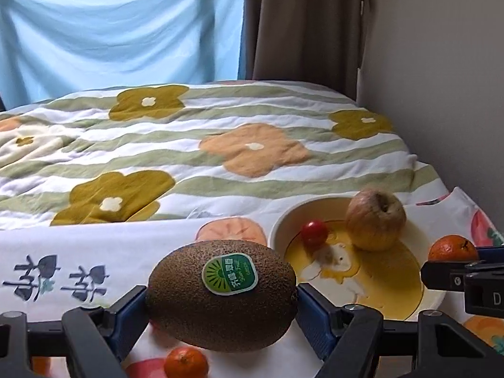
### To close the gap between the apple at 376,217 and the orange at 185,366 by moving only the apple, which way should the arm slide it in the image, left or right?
Left.

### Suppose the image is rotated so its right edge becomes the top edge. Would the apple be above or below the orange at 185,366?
Above.

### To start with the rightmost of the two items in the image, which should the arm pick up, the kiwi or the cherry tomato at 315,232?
The cherry tomato.

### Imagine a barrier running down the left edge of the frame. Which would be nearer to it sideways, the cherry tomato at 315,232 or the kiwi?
The kiwi.

